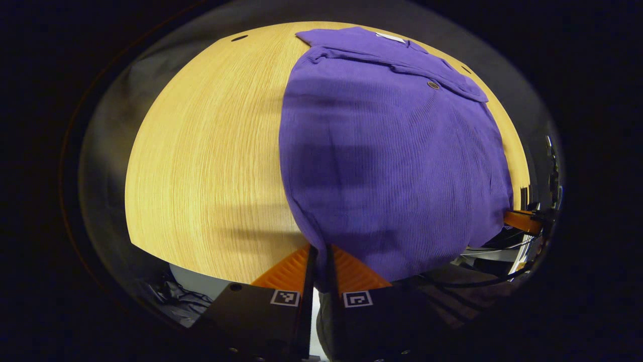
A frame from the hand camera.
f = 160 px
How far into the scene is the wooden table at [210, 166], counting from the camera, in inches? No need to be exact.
approximately 6 in
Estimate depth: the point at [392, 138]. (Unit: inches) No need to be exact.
approximately 6 in
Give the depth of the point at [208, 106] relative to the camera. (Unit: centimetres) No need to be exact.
approximately 18 cm
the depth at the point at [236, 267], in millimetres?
approximately 140 mm
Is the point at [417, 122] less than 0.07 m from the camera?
no
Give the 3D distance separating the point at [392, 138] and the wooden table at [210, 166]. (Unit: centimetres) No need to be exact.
approximately 21 cm
